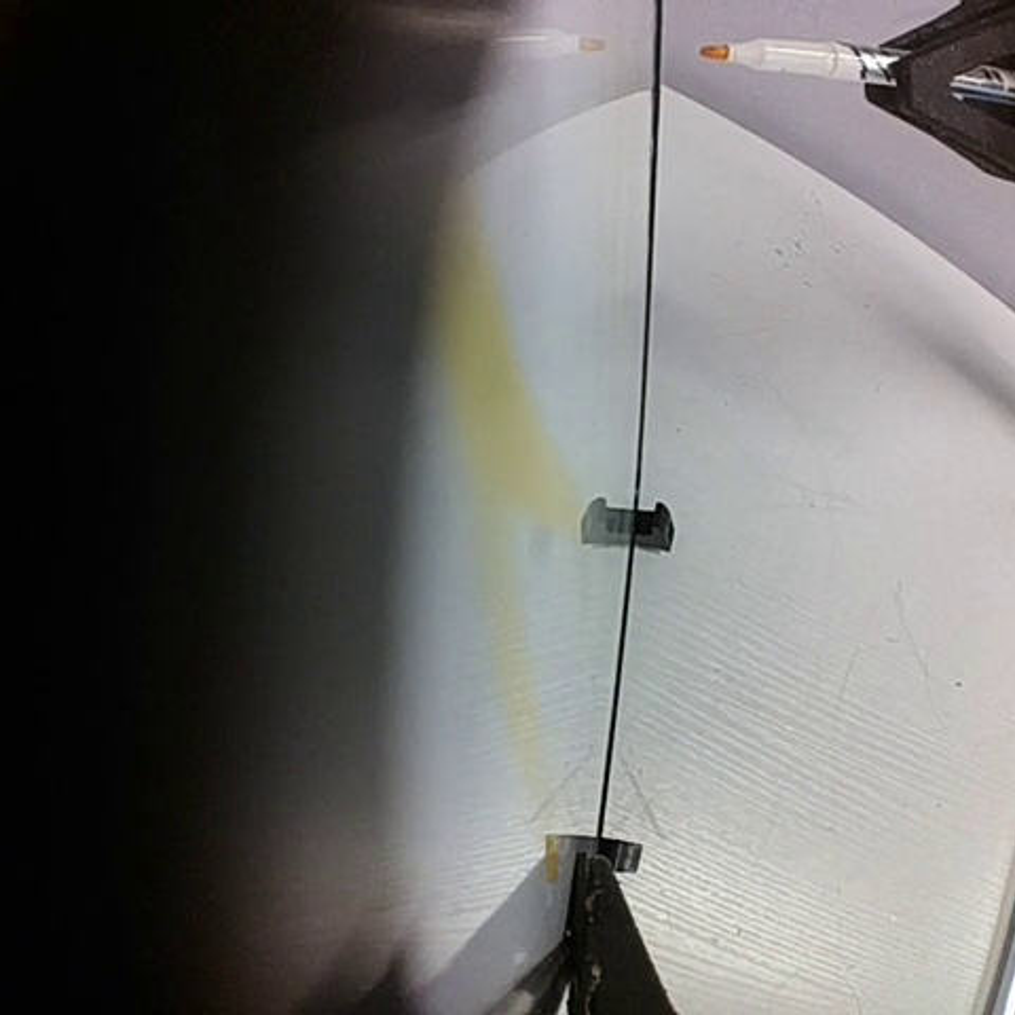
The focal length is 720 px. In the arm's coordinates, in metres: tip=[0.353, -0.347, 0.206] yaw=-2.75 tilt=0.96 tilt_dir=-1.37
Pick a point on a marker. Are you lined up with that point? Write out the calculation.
Marker: at (798, 58)
Going straight down, the gripper lands at: (428, 849)
Error right in the image: about 0.046 m
Error up in the image: about 0.157 m
Image right, in the arm's axes = (cos(yaw), sin(yaw)) = (cos(-2.75), sin(-2.75)) = (-0.924, -0.382)
Image up, in the arm's axes = (-sin(yaw), cos(yaw)) = (0.382, -0.924)
Move = error right * image right + error up * image up = 0.046 * (-0.924, -0.382) + 0.157 * (0.382, -0.924) = (0.017, -0.163) m
Target = tip + move = (0.353, -0.347) + (0.017, -0.163) = (0.370, -0.510) m
Length of the move = sqrt(0.017^2 + (-0.163)^2) = 0.164 m
Lined up (within 0.02 m)? 0.164 >= 0.02, so no
